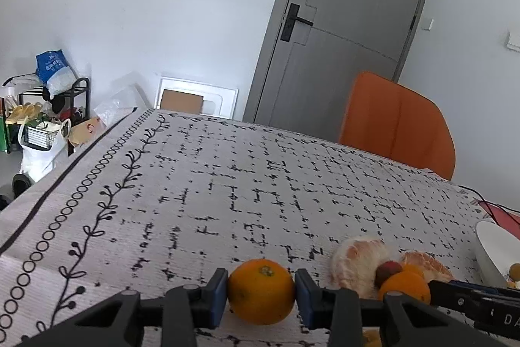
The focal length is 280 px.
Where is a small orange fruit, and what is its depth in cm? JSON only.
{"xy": [260, 287], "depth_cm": 12.7}
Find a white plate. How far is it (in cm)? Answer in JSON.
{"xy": [498, 248], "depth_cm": 31.3}
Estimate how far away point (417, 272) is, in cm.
21.7
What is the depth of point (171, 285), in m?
0.17
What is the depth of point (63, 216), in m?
0.18
